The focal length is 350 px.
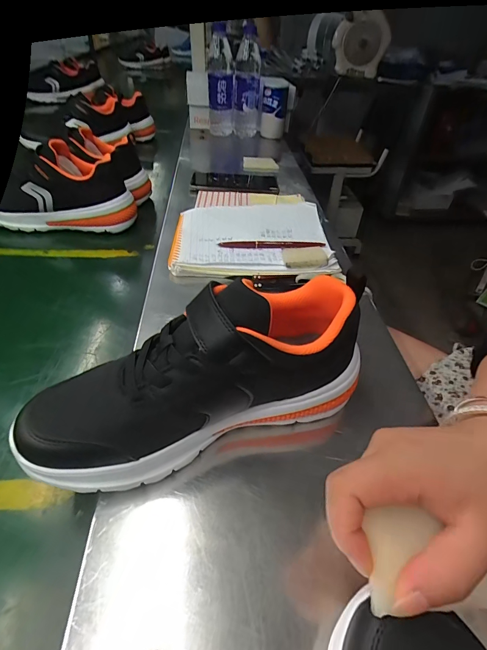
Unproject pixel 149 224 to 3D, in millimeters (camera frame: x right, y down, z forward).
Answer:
(-177, -189, 657)

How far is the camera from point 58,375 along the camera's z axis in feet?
1.11

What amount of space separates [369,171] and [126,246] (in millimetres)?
1749

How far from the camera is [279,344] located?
0.21 m

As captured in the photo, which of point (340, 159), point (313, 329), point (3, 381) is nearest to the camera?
point (313, 329)

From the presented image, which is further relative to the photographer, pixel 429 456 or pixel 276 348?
pixel 276 348

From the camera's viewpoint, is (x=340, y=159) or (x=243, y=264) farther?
(x=340, y=159)

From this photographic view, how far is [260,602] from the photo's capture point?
197mm

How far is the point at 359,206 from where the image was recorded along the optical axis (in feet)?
6.76

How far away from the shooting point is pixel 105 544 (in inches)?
8.39

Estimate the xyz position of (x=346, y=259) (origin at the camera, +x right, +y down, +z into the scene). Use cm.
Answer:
(59.6, -37.4, 200.5)

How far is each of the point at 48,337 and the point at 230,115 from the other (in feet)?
2.45

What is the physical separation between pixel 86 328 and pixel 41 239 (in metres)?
0.27

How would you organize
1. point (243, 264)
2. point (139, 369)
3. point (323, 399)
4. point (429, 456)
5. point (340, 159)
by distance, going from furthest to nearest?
point (340, 159) > point (243, 264) > point (323, 399) > point (139, 369) > point (429, 456)

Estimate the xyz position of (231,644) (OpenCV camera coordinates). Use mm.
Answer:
(-6, 168, 183)

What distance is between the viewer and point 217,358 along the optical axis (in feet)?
0.66

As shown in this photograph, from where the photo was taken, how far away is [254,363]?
8.12 inches

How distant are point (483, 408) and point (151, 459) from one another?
0.20 meters

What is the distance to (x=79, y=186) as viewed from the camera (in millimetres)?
501

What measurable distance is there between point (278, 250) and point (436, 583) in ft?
1.23

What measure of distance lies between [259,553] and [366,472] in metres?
0.10

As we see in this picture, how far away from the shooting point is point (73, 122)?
767mm

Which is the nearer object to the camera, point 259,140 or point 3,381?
point 3,381
